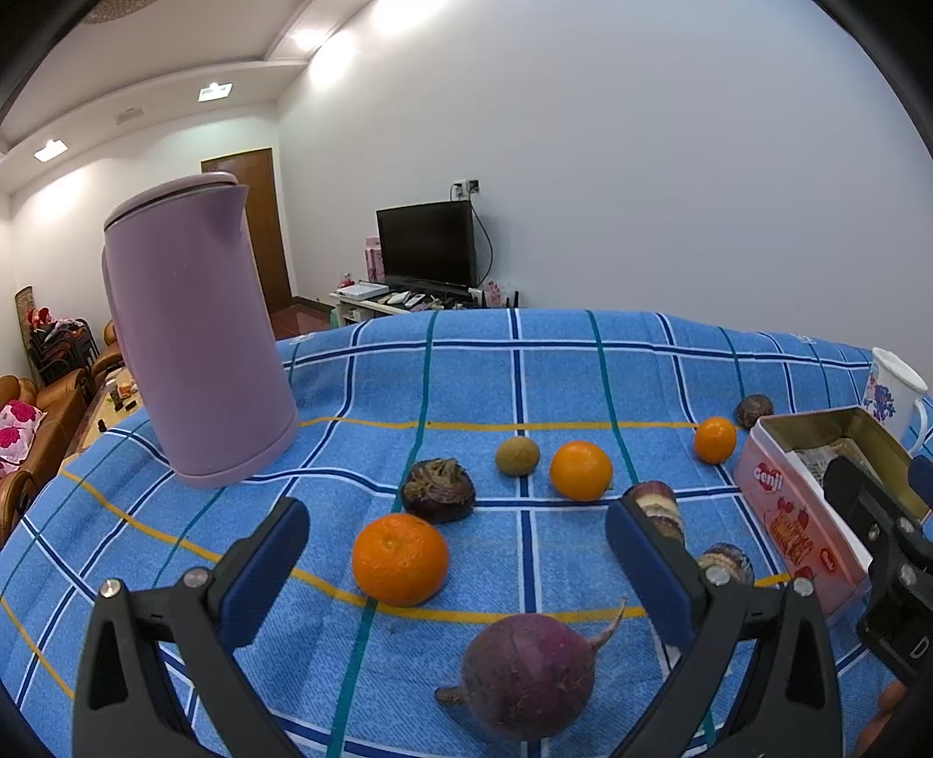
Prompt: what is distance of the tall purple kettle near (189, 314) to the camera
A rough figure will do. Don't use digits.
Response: Seven inches.

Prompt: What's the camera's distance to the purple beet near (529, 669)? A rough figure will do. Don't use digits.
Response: Three inches.

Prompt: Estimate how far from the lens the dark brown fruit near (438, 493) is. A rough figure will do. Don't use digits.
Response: Eight inches.

